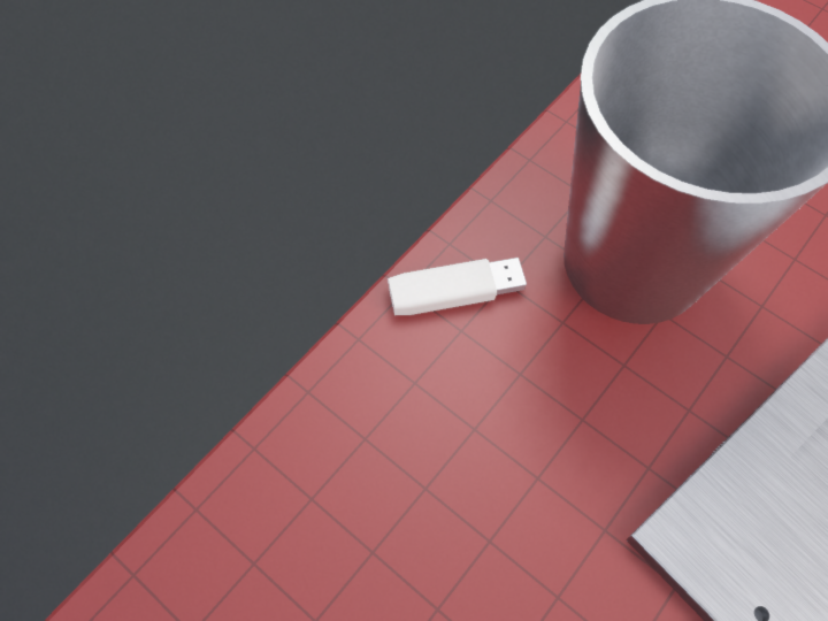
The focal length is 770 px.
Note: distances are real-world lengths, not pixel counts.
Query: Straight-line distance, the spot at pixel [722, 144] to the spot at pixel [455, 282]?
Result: 10.6 cm
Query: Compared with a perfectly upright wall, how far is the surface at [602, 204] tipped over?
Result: 7 deg
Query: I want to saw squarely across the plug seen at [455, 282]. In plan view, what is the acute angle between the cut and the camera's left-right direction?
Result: 78 deg
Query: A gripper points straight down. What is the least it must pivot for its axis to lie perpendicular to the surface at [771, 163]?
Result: 83 deg
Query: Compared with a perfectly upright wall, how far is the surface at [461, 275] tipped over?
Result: 90 deg
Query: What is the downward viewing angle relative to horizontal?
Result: 63 deg
